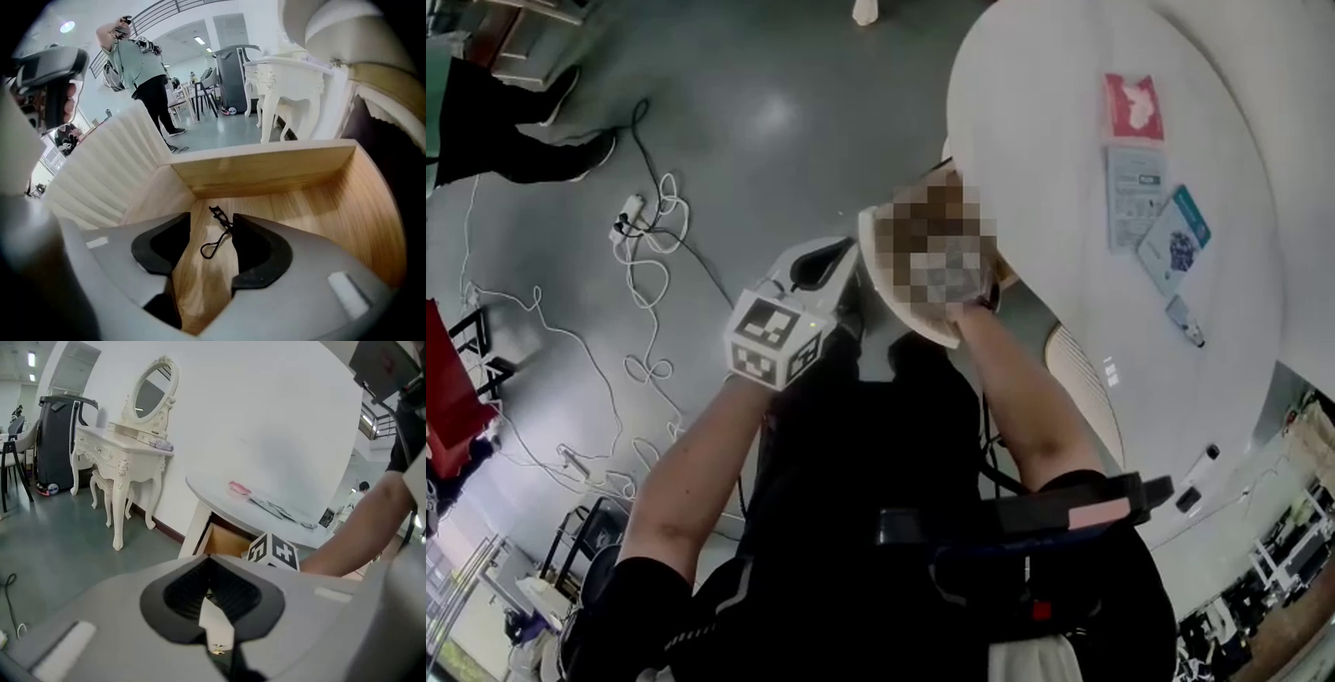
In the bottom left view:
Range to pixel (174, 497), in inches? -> Approximately 39.2 inches.
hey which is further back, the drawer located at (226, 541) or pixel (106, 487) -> Pixel (106, 487) lies farther out.
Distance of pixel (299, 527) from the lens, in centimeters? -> It's 39.3 centimeters away.
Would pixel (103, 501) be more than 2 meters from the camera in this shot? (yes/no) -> no
